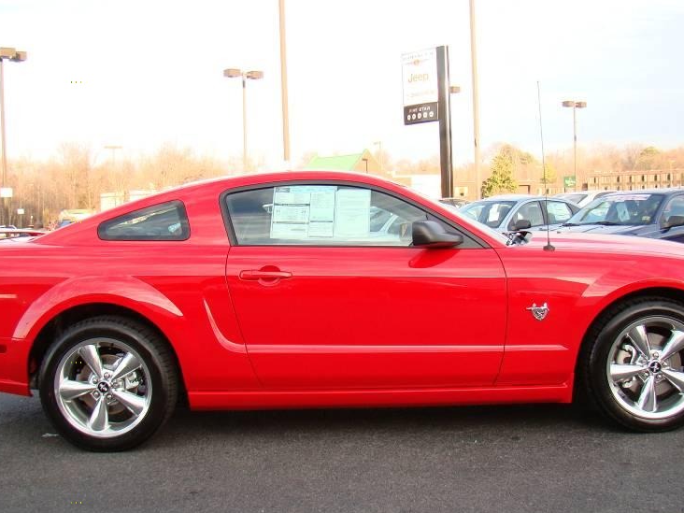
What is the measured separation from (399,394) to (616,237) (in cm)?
176

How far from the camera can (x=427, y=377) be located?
411 cm

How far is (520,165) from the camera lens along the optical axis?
59.4 metres

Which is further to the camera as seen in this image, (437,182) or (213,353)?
(437,182)

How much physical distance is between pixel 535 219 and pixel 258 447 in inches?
419

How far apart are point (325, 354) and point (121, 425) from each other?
47.1 inches

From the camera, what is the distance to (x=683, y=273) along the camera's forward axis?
4.19 m

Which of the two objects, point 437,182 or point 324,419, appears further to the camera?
point 437,182

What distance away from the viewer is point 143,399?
4.18 meters

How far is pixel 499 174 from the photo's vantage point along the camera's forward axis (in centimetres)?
4819

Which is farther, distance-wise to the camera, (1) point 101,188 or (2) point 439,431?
(1) point 101,188

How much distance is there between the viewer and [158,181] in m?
53.4

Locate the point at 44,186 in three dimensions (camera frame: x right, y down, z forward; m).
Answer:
(-23.03, -5.43, 59.19)

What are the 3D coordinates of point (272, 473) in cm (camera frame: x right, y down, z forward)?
(-35, 109, 382)

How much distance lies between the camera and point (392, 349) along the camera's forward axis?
13.4 feet

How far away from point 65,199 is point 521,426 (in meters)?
57.0

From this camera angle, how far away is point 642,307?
416cm

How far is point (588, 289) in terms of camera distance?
4118 mm

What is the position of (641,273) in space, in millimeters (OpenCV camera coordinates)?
(1661, 93, 4152)

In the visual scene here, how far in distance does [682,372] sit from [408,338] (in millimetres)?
1577

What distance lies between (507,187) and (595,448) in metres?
44.2

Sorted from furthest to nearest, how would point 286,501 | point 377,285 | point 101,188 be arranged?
point 101,188 > point 377,285 > point 286,501

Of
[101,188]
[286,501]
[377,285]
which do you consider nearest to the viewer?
[286,501]
